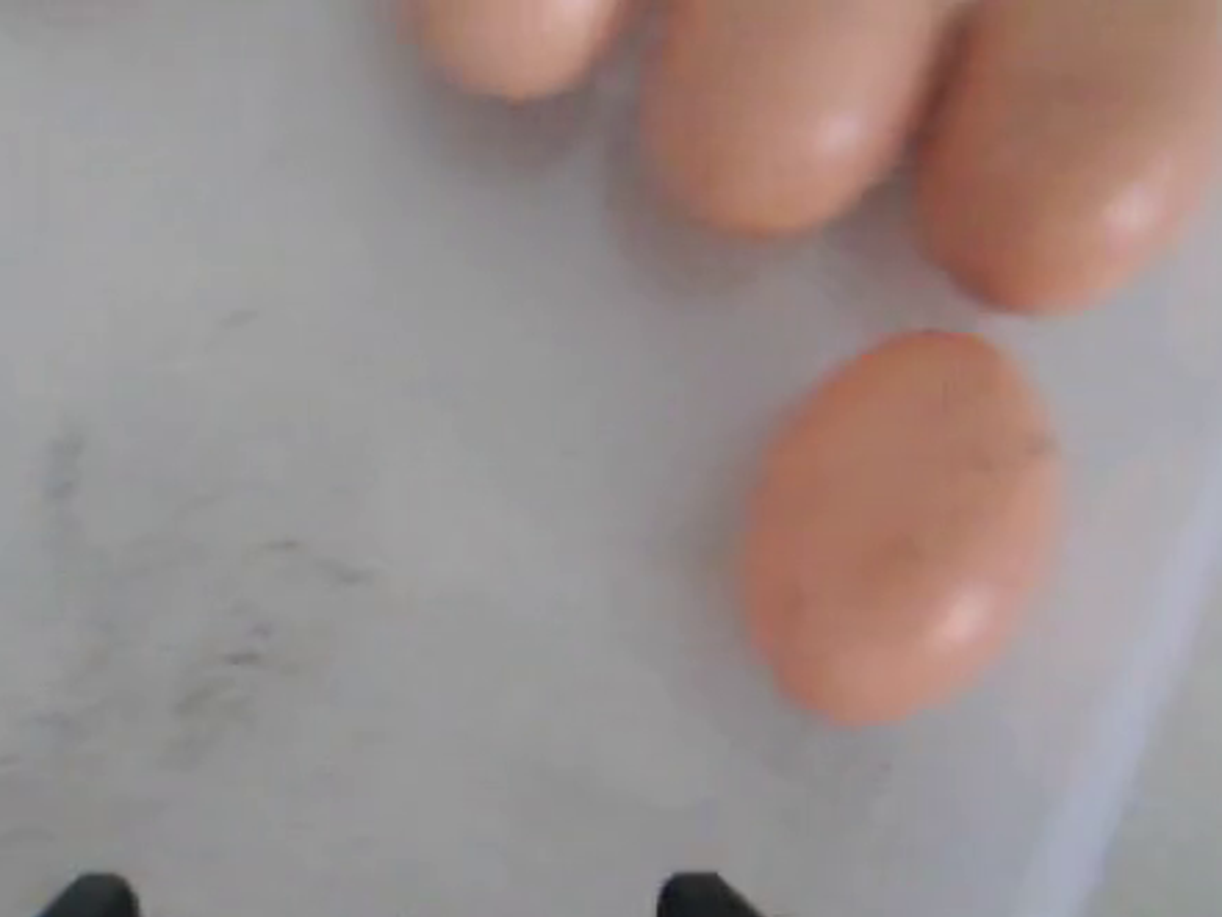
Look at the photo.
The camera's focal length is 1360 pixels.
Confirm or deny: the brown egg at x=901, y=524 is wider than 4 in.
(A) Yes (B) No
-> B
